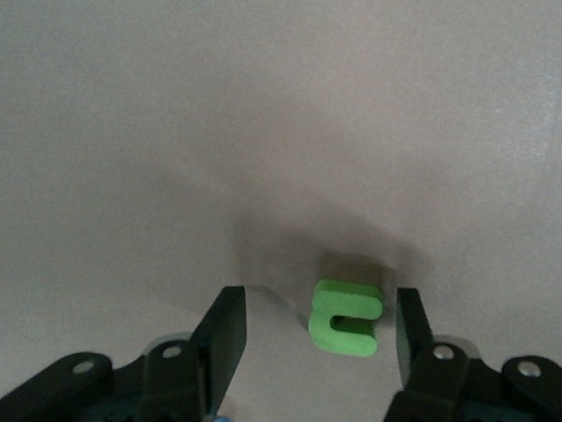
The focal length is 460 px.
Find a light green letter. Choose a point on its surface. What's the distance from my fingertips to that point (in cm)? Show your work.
Where the fingertips would meet: at (319, 327), depth ≈ 16.4 cm
Light green letter: at (346, 315), depth ≈ 15.3 cm
Ahead = object depth - fingertip depth = 15.3 - 16.4 = -1.1 cm
Right of the fingertips ≈ 1.0 cm
Down from the fingertips ≈ -0.8 cm
Straight-line distance = √(ahead² + right² + down²) = √((-1.1)² + 1.0² + (-0.8)²) = 1.7 cm
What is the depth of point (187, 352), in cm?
11.5
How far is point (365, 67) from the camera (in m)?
0.15
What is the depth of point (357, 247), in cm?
15.8
